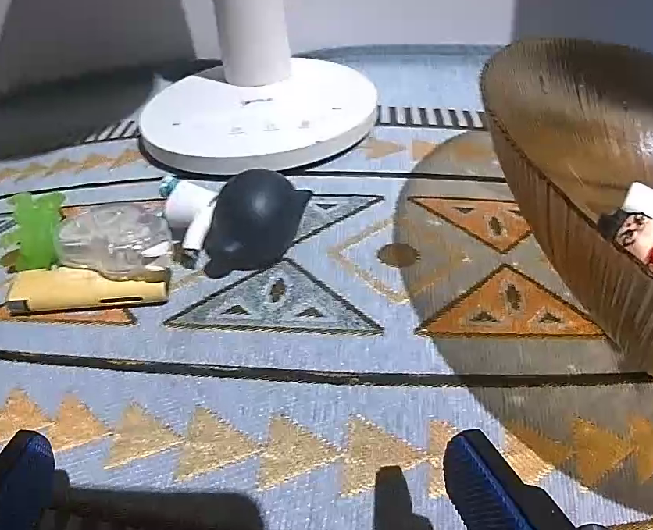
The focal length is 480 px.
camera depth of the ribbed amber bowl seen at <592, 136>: 9.9 inches
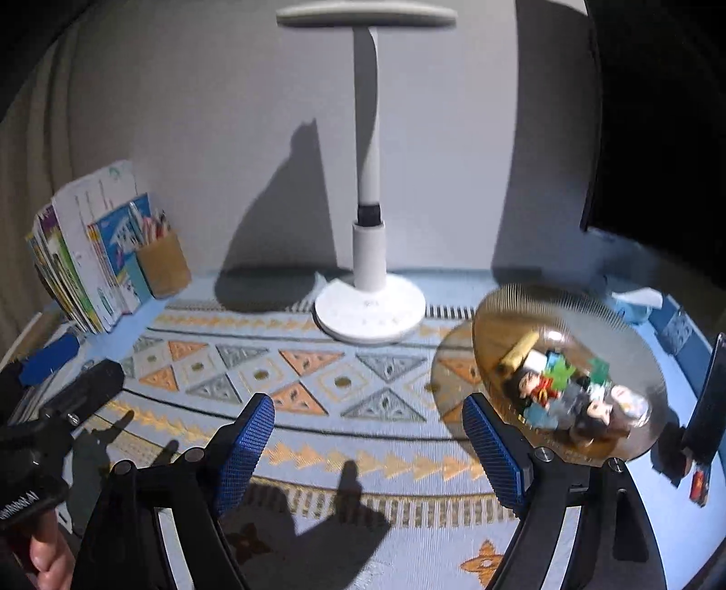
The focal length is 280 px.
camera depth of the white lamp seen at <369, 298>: 15.6 inches
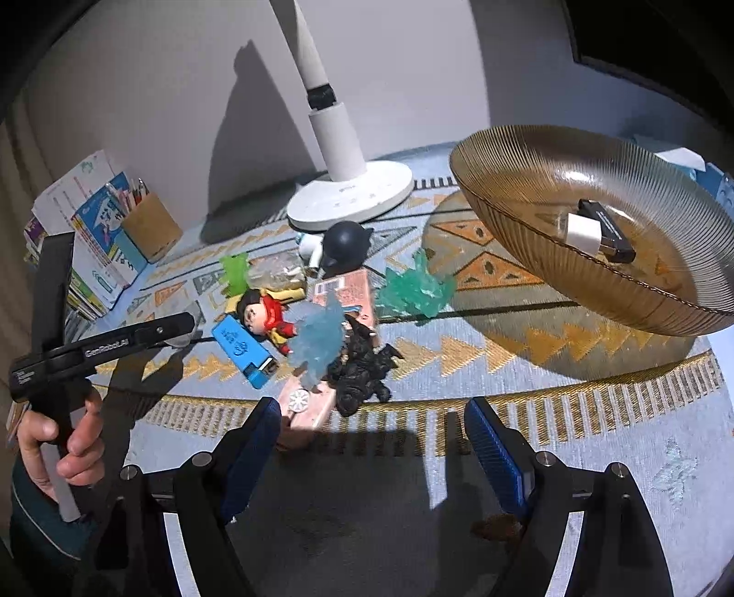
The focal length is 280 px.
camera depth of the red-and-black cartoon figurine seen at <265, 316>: 7.3 inches
